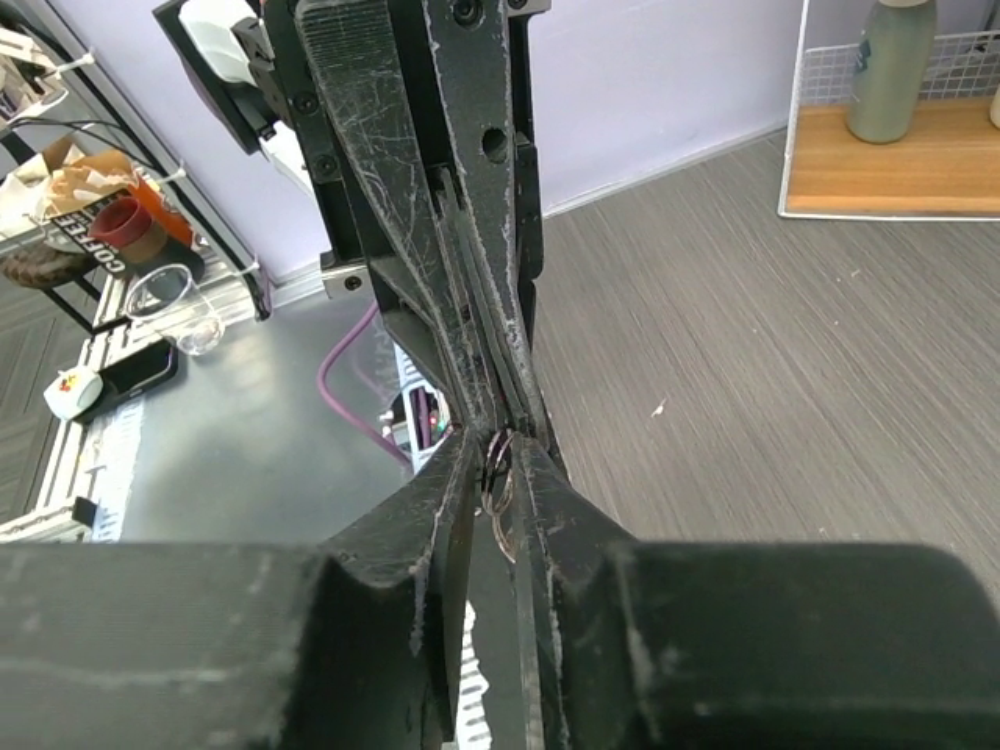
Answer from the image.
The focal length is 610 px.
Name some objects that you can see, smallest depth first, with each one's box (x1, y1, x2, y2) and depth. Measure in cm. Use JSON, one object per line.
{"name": "green bottle", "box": [847, 0, 938, 144], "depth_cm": 58.7}
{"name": "wooden shelf", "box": [788, 98, 1000, 217], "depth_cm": 62.8}
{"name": "white round object", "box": [44, 366, 103, 420], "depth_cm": 74.9}
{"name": "black smartphone", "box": [75, 341, 178, 425], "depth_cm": 78.0}
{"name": "clear plastic cup", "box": [125, 264, 225, 356], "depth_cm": 82.5}
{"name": "brown paper bag", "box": [44, 150, 138, 278], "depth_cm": 82.8}

